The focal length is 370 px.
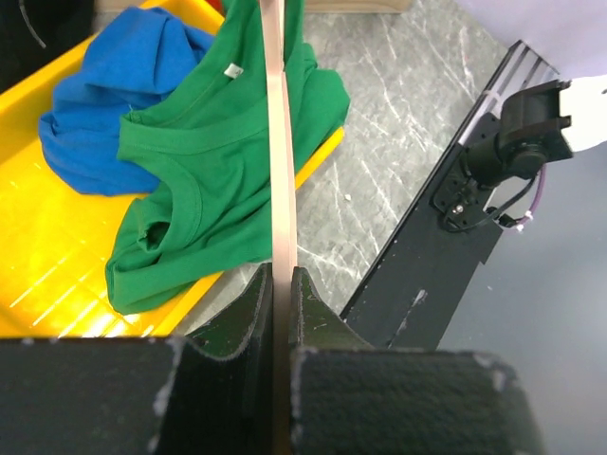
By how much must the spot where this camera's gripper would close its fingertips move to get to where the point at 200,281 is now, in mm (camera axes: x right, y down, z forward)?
(-84, 28, 179)

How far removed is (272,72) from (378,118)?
379 millimetres

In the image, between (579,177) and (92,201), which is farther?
(579,177)

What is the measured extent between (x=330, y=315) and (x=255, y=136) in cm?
27.4

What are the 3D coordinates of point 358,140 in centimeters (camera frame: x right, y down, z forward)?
(7.4, -11.8, 49.1)

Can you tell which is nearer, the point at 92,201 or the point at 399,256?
the point at 92,201

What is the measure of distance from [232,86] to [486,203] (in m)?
0.38

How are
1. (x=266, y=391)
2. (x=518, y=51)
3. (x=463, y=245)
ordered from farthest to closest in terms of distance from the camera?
(x=518, y=51)
(x=463, y=245)
(x=266, y=391)

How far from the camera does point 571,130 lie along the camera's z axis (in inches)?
14.73

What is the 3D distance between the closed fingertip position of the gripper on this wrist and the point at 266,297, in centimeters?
4.3

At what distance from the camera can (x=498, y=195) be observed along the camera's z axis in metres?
0.54

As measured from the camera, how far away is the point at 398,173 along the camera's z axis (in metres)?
0.50

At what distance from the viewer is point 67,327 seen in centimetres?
34.1

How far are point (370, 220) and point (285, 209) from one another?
0.34 meters

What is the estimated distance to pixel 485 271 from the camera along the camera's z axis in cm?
49.7

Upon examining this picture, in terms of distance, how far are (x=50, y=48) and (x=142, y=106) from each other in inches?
4.07

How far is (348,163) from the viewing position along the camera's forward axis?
478 mm

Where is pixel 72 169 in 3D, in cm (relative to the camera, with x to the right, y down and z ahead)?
(-22.6, -6.0, 36.1)

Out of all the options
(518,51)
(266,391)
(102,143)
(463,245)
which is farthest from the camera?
(518,51)

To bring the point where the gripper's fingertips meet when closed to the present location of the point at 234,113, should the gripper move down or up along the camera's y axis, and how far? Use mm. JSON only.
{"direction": "up", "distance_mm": 124}

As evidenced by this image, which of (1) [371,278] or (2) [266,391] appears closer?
(2) [266,391]

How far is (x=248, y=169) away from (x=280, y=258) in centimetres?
23.4

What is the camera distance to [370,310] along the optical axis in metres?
0.43

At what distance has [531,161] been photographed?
41.3 centimetres

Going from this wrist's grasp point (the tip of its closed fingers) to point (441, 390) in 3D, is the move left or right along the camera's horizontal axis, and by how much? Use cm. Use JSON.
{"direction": "right", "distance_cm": 1.8}

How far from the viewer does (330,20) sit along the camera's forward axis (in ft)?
1.73

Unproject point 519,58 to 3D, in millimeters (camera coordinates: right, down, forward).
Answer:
(373, -295, 630)
